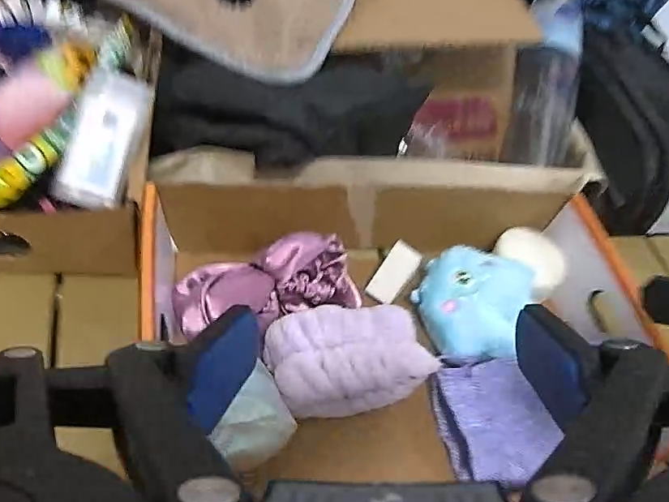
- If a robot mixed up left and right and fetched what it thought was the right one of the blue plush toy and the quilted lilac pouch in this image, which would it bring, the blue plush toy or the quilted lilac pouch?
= the quilted lilac pouch
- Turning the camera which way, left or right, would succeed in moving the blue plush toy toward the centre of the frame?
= right
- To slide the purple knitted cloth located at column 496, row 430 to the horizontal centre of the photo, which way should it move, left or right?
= left
